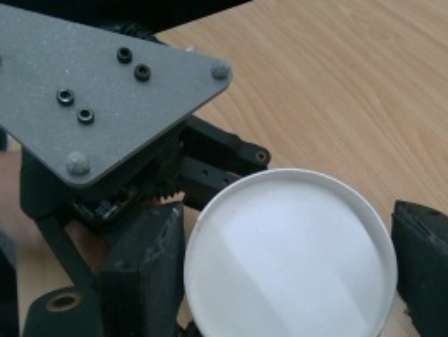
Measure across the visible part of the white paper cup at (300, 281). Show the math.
Real size ≈ 4.9 cm
Edge pixels: (191, 239), (387, 314)
Size in pixels = √((387 − 191)² + (314 − 239)²) = 210 px
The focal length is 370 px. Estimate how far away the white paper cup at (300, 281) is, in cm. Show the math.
Depth = focal length × real size / size in pixels = 370 × 4.9 / 210 = 8.6 cm
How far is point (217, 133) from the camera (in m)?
0.176
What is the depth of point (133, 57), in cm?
11.8
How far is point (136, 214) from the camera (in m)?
0.162
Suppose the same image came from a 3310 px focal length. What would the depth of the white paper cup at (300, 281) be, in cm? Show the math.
Depth = focal length × real size / size in pixels = 3310 × 4.9 / 210 = 77.2 cm
